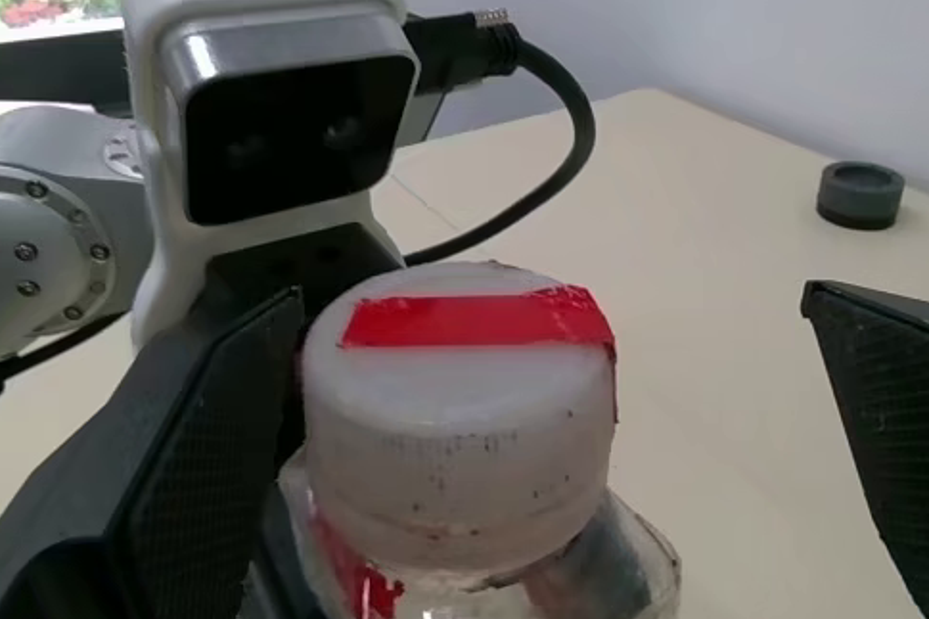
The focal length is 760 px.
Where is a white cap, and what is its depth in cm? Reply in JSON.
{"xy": [456, 458], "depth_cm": 8.3}
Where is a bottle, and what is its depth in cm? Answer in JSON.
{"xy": [460, 353], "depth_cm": 9.2}
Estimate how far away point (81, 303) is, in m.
0.225
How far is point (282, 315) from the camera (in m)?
0.085
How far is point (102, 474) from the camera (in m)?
0.061
